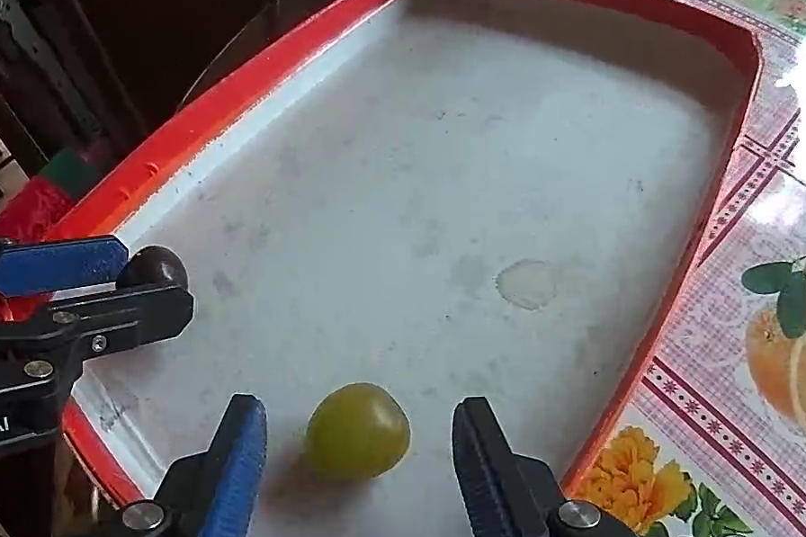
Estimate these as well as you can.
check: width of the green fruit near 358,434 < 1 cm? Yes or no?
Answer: no
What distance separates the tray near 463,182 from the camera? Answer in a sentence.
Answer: Relative to the camera, the tray near 463,182 sits at a depth of 21.1 cm.
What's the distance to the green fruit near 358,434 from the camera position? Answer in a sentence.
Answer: Judging by eye, the green fruit near 358,434 is 13.5 cm from the camera.
